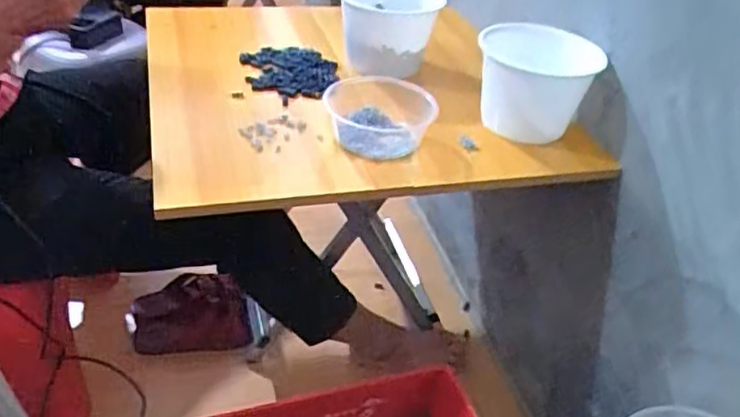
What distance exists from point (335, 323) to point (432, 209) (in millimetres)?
438

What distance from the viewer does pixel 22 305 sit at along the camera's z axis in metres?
0.915

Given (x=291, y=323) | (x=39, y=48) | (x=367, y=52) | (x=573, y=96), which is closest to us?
(x=573, y=96)

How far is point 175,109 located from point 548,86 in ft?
2.303

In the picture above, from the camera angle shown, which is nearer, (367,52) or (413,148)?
(413,148)

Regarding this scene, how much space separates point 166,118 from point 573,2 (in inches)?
32.47

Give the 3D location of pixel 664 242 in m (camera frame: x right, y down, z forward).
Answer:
(0.377, 0.044, 0.811)

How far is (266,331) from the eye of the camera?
114.2cm

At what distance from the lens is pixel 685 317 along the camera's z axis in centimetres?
78.8

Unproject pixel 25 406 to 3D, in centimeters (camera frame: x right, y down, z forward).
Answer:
(-53.7, 30.8, 98.8)

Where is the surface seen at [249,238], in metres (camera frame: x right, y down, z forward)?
(-0.195, 0.049, 1.022)

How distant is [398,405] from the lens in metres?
0.934

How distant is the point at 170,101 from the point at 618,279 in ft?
2.726

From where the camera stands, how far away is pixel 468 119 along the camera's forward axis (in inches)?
38.35

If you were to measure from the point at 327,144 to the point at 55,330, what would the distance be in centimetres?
51.5

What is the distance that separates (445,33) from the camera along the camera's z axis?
127.0 cm

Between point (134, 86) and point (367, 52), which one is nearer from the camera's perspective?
point (367, 52)

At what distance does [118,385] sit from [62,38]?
87.3cm

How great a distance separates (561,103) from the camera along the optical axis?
0.856 m

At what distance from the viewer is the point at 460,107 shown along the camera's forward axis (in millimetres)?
1003

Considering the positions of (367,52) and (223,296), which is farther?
(223,296)

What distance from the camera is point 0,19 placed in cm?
69.9

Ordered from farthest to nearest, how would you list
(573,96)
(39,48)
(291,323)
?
(39,48) > (291,323) > (573,96)
